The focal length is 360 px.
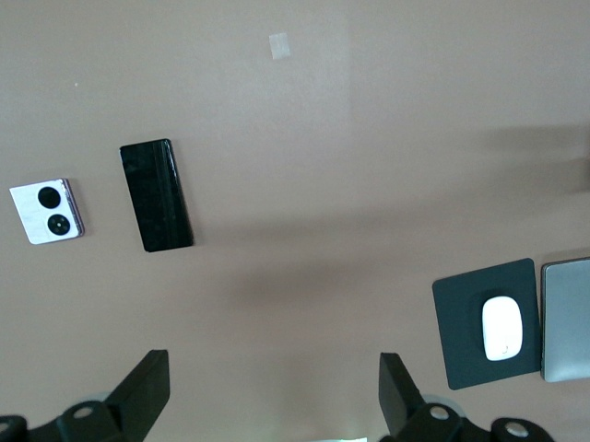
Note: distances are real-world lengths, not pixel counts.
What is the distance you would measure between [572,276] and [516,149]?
8.77 inches

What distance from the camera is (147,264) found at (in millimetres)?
539

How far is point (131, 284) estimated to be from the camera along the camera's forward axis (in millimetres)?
545

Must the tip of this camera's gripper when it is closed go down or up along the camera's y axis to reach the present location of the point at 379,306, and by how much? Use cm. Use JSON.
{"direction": "down", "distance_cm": 6.5}

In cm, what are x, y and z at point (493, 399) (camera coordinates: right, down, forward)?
(33.6, 29.9, 60.7)

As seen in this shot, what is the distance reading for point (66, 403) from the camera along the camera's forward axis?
591mm

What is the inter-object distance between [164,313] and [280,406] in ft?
0.822

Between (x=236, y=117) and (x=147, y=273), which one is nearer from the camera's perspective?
(x=236, y=117)

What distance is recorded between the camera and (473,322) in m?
0.571

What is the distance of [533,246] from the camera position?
545mm

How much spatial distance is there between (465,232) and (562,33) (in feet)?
0.964

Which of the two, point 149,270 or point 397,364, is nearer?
point 397,364

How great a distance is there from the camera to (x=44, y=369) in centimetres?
57.5

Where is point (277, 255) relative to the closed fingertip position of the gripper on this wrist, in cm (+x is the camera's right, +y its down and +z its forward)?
(-2.1, -1.7, 37.5)

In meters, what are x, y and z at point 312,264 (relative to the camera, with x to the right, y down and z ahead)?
(0.021, 0.060, 0.544)

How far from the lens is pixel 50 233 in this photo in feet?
1.666

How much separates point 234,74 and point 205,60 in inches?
1.67

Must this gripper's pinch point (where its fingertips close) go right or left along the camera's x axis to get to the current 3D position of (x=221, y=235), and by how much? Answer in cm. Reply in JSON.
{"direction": "left", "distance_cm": 10.3}

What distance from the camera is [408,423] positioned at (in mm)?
101

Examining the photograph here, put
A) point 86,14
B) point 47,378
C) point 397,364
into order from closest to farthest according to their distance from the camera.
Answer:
point 397,364
point 86,14
point 47,378

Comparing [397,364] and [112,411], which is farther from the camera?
[397,364]

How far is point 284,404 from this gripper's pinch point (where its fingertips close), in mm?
499

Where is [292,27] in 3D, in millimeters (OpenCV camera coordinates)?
(-7, -261, 467)

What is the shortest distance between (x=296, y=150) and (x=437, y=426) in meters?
0.439

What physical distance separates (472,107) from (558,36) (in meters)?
0.140

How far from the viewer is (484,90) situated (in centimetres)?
49.1

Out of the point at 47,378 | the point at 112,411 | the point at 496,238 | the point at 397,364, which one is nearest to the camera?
the point at 112,411
